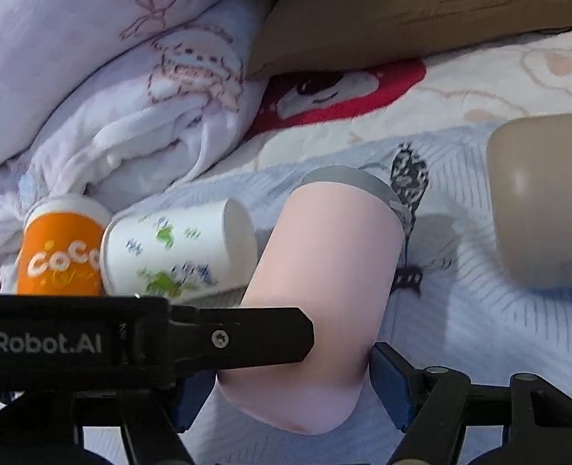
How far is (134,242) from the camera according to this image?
0.229 m

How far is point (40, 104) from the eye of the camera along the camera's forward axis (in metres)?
0.354

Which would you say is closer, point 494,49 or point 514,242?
point 514,242

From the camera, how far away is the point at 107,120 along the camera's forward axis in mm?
340

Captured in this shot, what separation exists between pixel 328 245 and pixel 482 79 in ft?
0.919

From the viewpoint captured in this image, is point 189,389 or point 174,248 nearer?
point 189,389

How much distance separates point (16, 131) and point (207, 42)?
0.237 meters

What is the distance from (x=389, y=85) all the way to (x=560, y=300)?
28.3 cm

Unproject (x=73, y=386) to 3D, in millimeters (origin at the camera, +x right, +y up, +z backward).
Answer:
(-45, -32, -73)

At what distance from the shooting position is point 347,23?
35.3 cm

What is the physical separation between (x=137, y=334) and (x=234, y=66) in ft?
1.143

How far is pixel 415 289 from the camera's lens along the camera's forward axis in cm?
19.9

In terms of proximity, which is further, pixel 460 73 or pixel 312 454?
pixel 460 73

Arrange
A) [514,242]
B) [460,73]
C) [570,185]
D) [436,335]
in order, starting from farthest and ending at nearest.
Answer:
[460,73] > [436,335] > [514,242] > [570,185]

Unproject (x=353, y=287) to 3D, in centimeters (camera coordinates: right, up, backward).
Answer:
(2.3, -1.9, -13.7)

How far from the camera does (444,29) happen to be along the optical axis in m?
0.338

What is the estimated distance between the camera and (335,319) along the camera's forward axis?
0.132m

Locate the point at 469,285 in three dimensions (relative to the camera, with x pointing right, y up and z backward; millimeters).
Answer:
(90, -25, -185)

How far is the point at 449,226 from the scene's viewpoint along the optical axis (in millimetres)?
214

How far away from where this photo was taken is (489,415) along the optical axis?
8.0cm

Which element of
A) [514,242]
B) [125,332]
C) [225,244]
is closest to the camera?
[125,332]

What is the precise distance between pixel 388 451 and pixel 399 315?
0.224 feet

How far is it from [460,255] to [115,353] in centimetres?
17.4
